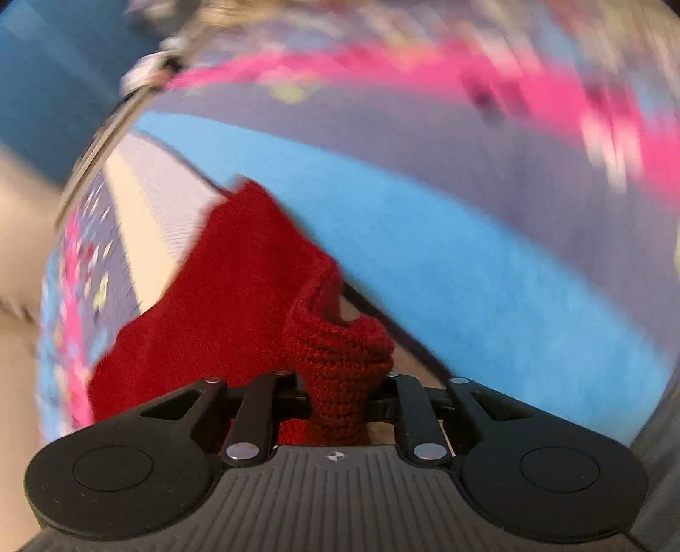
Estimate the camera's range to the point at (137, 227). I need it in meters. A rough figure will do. 0.50
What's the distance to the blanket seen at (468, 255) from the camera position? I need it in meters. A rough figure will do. 0.20
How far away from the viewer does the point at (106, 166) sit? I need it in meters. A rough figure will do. 1.03
